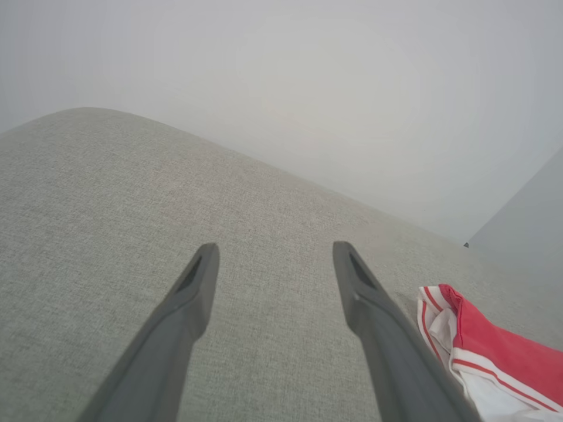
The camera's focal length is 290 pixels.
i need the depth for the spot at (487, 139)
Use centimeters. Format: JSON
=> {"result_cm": 61.8}
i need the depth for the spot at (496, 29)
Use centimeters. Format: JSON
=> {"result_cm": 49.4}
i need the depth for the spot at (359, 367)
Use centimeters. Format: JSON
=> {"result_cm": 22.2}
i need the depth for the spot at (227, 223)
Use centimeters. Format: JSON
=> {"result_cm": 29.3}
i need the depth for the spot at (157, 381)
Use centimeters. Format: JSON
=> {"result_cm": 6.1}
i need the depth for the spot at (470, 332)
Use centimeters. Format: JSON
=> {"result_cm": 24.6}
